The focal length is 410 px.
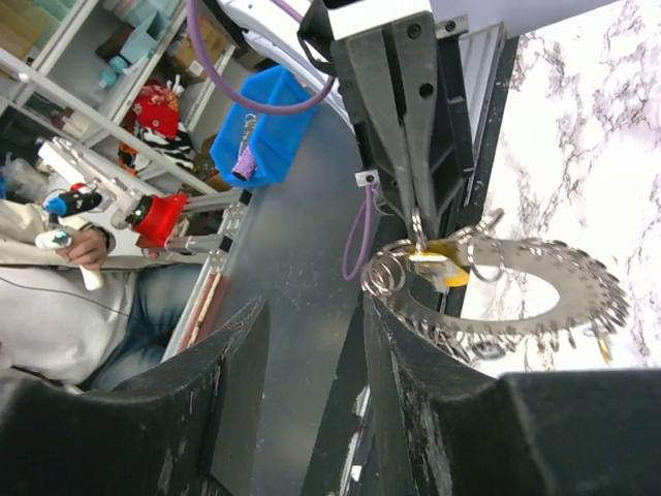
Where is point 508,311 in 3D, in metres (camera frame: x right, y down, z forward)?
(0.187, 0.065, 0.431)

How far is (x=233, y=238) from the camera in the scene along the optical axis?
87.3cm

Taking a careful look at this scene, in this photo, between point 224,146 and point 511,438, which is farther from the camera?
point 224,146

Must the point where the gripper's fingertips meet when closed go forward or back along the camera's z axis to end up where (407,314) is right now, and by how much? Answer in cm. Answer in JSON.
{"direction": "forward", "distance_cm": 7.0}

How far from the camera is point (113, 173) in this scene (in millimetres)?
2134

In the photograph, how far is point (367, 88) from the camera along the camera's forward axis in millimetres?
226

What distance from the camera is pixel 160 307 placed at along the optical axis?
1.054m

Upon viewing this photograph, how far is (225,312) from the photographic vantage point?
0.769 meters

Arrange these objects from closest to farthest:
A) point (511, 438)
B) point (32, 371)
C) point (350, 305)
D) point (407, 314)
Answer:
point (511, 438), point (407, 314), point (350, 305), point (32, 371)

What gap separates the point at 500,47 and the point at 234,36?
16.43 inches

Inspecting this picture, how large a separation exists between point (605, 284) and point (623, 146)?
35.4 centimetres

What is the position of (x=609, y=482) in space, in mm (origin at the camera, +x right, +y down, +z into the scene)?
(20, 17, 29)

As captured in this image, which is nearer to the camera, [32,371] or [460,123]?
[460,123]

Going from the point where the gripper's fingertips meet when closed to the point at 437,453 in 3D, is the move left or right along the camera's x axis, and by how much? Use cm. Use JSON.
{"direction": "right", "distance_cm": 2.0}

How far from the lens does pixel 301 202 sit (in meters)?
0.772

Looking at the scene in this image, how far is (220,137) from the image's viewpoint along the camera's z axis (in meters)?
0.879

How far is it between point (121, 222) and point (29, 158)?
1502mm

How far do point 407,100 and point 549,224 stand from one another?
1.001ft

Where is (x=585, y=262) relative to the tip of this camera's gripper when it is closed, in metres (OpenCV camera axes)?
(0.109, -0.014, 0.016)

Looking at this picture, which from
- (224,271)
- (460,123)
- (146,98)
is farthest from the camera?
(146,98)

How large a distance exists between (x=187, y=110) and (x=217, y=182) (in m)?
0.397

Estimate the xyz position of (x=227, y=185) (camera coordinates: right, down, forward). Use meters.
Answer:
(-0.580, -0.355, 2.227)

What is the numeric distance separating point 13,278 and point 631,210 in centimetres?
108.6

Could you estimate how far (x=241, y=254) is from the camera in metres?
0.827

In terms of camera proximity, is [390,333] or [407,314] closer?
[390,333]

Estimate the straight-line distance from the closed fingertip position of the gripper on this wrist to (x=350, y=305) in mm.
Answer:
432

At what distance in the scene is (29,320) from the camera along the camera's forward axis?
0.870 m
